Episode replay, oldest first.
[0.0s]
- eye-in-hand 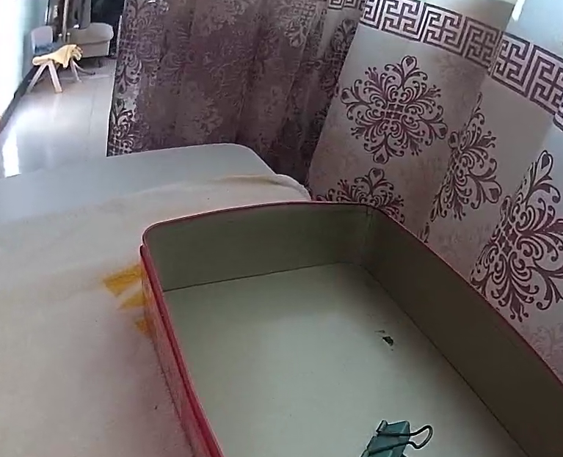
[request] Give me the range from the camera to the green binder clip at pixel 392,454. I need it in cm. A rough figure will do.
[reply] 20 centimetres
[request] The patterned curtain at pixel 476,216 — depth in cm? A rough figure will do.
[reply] 41 centimetres
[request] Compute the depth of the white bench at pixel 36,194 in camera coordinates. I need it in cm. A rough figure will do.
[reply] 43 centimetres
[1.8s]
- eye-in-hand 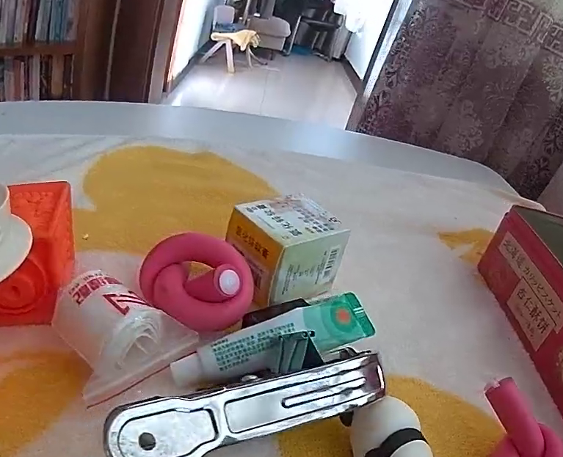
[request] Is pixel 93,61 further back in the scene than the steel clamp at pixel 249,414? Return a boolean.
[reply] true
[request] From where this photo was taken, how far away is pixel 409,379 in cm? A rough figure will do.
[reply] 22 centimetres
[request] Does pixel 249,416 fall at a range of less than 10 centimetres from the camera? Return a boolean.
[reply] false
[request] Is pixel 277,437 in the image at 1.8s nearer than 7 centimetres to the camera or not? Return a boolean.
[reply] false
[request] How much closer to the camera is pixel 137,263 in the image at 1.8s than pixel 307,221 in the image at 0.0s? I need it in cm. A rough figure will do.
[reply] 8 centimetres
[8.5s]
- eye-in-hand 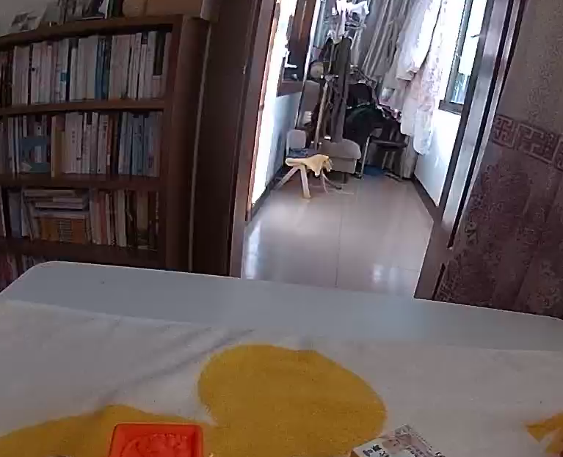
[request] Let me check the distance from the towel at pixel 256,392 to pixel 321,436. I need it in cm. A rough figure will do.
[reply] 7 centimetres
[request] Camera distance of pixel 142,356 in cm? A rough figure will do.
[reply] 38 centimetres
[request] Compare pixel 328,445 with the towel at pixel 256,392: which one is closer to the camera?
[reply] pixel 328,445
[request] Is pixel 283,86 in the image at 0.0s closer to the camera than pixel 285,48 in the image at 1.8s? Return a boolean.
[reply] true
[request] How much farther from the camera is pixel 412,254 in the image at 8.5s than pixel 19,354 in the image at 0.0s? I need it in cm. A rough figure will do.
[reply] 248 centimetres
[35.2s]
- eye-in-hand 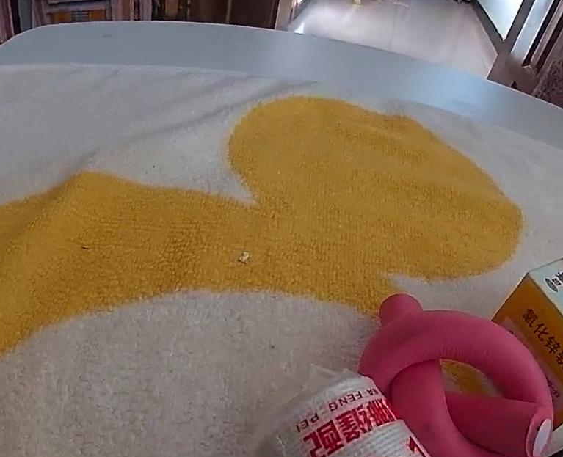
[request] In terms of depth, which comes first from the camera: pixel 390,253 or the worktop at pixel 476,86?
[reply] pixel 390,253
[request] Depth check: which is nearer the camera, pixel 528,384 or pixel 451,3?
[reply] pixel 528,384
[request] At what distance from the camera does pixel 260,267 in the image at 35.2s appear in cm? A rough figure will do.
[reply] 17 centimetres
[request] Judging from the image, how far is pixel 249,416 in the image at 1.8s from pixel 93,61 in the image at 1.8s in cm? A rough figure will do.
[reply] 141 centimetres
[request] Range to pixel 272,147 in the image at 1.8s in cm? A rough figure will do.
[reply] 46 centimetres
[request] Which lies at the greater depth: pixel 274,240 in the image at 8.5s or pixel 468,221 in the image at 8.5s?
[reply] pixel 274,240 in the image at 8.5s
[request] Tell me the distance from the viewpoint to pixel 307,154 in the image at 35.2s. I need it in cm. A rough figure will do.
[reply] 23 centimetres
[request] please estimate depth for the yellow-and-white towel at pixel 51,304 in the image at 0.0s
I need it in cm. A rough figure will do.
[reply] 29 centimetres
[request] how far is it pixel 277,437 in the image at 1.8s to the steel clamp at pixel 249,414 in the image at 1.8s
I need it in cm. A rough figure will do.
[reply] 5 centimetres
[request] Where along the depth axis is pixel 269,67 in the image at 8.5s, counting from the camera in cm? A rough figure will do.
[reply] 262 centimetres
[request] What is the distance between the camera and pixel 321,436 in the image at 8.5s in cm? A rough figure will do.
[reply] 31 centimetres
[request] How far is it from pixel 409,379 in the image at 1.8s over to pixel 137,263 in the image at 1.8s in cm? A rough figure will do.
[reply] 17 centimetres
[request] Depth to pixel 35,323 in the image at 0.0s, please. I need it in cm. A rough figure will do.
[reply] 27 centimetres
